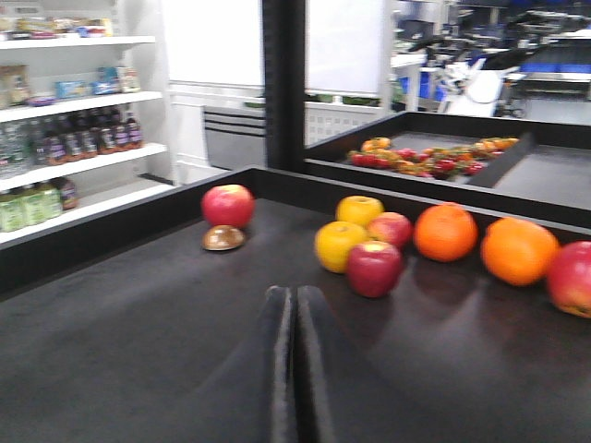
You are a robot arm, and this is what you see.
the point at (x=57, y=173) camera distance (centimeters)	227.9
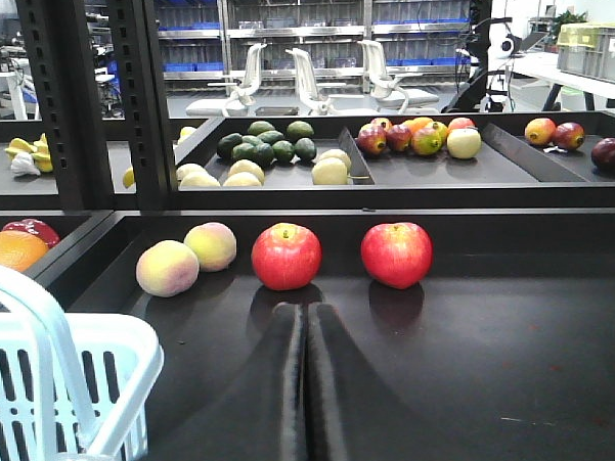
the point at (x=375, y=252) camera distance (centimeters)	69.1
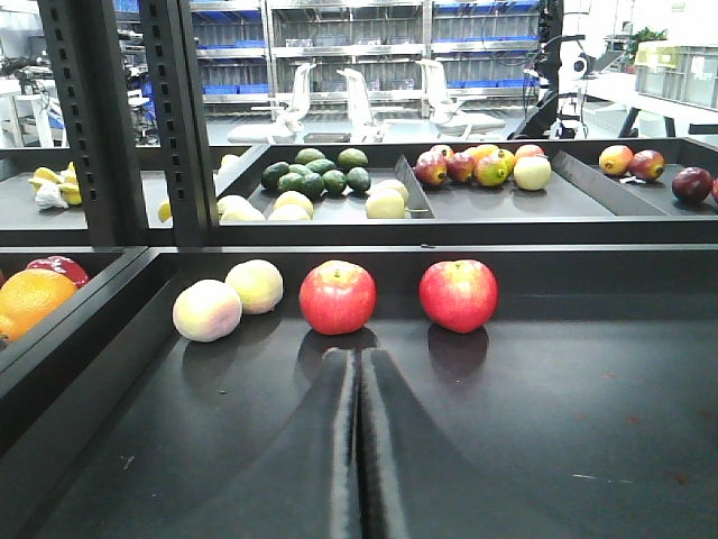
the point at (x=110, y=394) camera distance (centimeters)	60.1
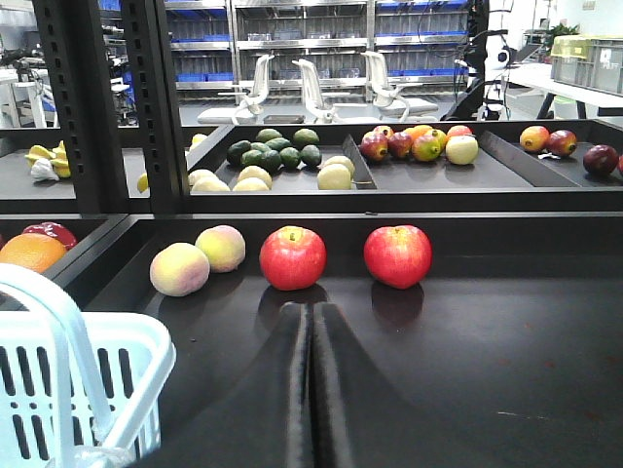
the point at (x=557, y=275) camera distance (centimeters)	72.9
